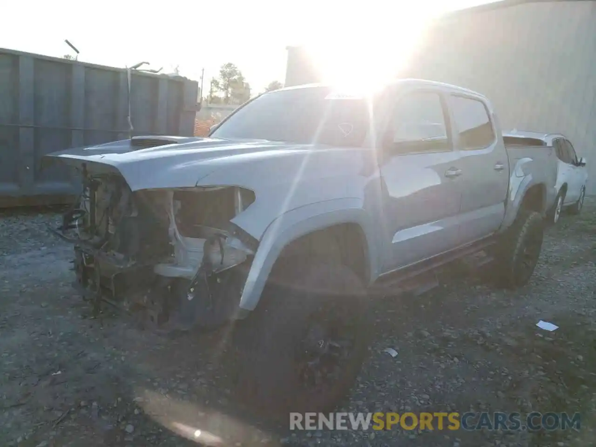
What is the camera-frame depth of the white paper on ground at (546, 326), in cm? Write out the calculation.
Edges: (536, 323), (557, 329)
Physical size parallel to the image plane ≈ 19.1 cm
Apparent size = √((557 − 536)² + (329 − 323)²) = 22 px
Focal length ≈ 490 px
Depth = focal length × physical size ÷ apparent size = 490 × 19.1 ÷ 22 = 425.4 cm
